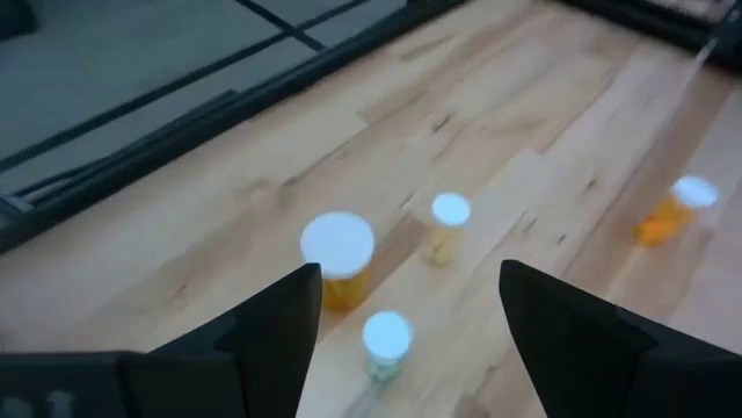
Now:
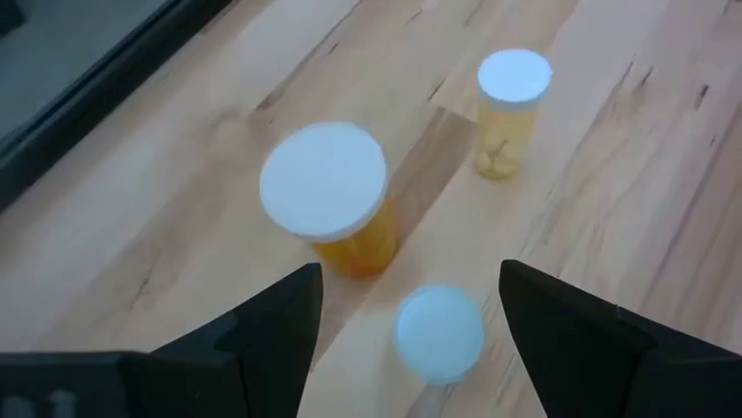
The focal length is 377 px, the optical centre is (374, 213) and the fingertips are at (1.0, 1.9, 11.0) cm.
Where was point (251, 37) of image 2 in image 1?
[286, 133]
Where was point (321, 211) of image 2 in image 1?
[333, 262]
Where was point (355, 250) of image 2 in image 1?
[342, 289]
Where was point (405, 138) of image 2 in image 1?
[382, 227]
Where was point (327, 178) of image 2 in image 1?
[340, 244]
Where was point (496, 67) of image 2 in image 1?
[441, 203]
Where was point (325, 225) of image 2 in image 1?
[332, 269]
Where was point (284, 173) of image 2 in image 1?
[316, 236]
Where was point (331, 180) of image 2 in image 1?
[341, 246]
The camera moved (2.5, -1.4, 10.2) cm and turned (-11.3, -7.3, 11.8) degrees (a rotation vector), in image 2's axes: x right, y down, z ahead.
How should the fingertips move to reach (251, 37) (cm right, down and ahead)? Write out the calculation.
Match in image 1: (286, 133)
Lens distortion: small
Corrected for the turn = (286, 133) rotated by (11.3, 7.3, -11.8) degrees = (309, 70)
Disparity in x = 309 − 251 = 58 px
Pixels from centre = 309 − 374 = -65 px
Depth = (focal length × move right − pixels from centre × move ahead) / disparity = (377 × 2.5 − (-65) × 10.2) / 58 = (942.5 − (-663)) / 58 = 1605.5 / 58 = 27.7 cm
Right of the camera = (x − centre x) × depth / focal length = (251 − 374) × 27.7 / 377 = -9.0 cm
Down from the camera = (y − centre y) × depth / focal length = (37 − 213) × 27.7 / 377 = -12.9 cm
From the fingertips = (right, down, depth) − fingertips = (-9.0, -12.9, 27.7) − (1.0, 1.9, 11.0) = (-10.0, -14.8, 16.7) cm
Is that point where the fingertips would close? no
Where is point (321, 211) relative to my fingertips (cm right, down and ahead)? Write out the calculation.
Match in image 1: (333, 262)
Lens distortion: small
Corrected for the turn = (333, 262) rotated by (11.3, 7.3, -11.8) degrees = (384, 190)
Disparity in x = 384 − 321 = 63 px
Pixels from centre = 384 − 374 = 10 px
Depth = (focal length × move right − pixels from centre × move ahead) / disparity = (377 × 2.5 − 10 × 10.2) / 63 = (942.5 − 102) / 63 = 840.5 / 63 = 13.3 cm
Right of the camera = (x − centre x) × depth / focal length = (321 − 374) × 13.3 / 377 = -1.9 cm
Down from the camera = (y − centre y) × depth / focal length = (211 − 213) × 13.3 / 377 = -0.1 cm
From the fingertips = (right, down, depth) − fingertips = (-1.9, -0.1, 13.3) − (1.0, 1.9, 11.0) = (-2.9, -2.0, 2.3) cm
Is that point where the fingertips would close? no
